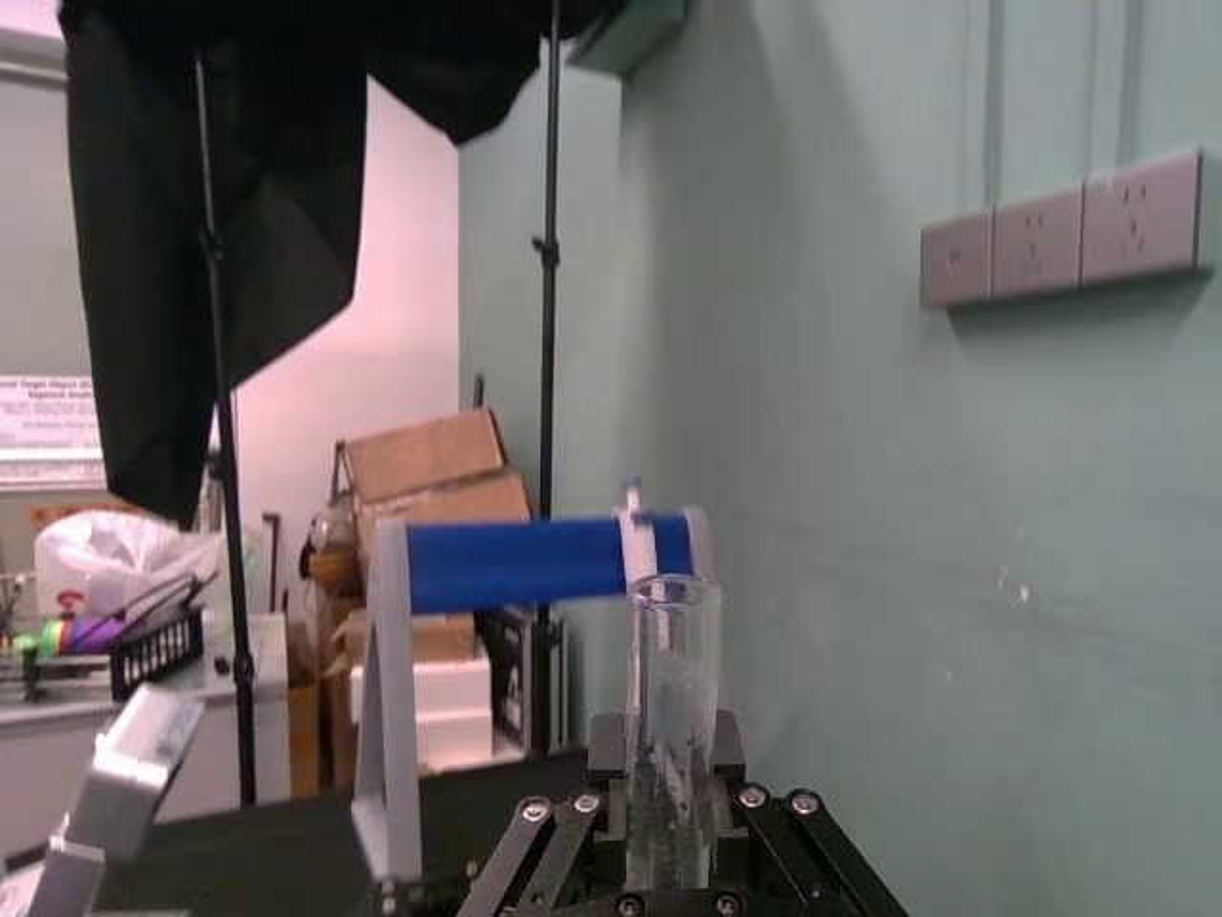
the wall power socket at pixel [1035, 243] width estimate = 8cm
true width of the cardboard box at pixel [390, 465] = 15cm
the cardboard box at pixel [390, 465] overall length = 36cm
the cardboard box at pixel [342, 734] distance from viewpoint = 198cm
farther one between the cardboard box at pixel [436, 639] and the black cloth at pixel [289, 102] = the cardboard box
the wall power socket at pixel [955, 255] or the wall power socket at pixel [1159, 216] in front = the wall power socket at pixel [1159, 216]
